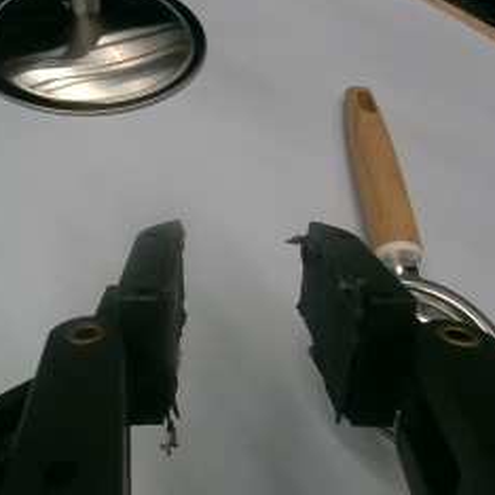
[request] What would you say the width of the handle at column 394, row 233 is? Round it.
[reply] Roughly 0.02 m
